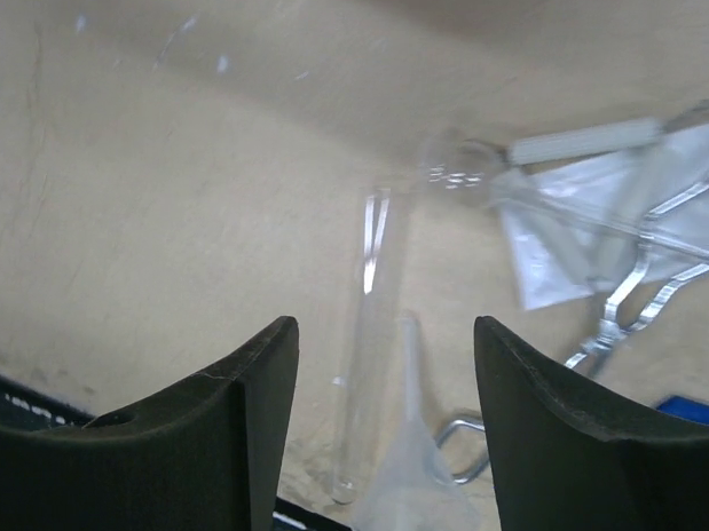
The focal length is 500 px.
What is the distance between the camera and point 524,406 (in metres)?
0.092

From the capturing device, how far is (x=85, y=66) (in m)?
0.244

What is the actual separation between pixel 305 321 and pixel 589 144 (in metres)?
0.156

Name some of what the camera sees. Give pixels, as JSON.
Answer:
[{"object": "clear test tube", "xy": [365, 337]}, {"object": "clear funnel", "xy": [416, 478]}]

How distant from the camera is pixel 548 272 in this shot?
0.698ft

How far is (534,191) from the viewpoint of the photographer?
204mm

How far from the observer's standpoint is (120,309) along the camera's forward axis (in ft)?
0.945

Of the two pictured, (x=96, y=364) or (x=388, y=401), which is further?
(x=96, y=364)

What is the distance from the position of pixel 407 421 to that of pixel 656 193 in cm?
16.3

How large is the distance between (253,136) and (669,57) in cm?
17.4

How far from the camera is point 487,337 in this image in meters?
0.127

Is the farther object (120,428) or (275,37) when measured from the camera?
(275,37)

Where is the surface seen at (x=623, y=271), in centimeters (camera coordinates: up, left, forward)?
(-0.3, -11.4, 20.3)

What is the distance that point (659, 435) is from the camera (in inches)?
2.30

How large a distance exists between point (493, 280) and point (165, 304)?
17.5 cm

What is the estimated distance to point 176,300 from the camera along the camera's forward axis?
27.6 centimetres

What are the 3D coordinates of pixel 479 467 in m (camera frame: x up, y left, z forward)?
(-0.109, -0.067, 0.261)
